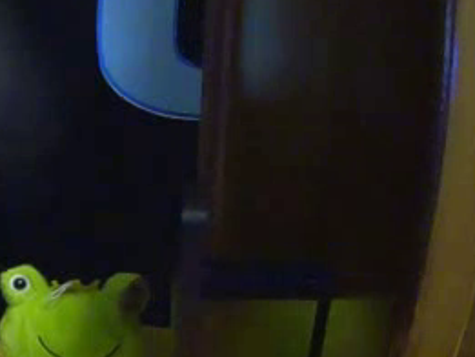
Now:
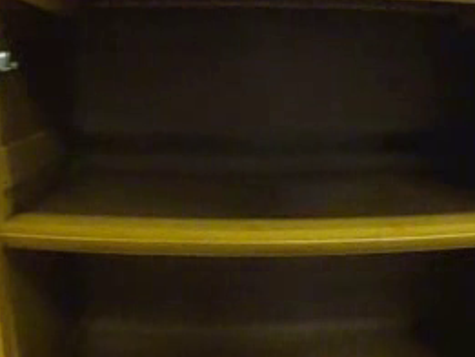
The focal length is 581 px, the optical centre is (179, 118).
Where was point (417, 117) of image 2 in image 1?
out of view
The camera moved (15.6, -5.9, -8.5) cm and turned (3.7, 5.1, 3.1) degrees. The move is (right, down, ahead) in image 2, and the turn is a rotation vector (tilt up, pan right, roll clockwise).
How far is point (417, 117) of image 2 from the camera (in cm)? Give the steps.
Same point in image 1: out of view, so can't triangulate
Depth by eye ≈ 80.6 cm
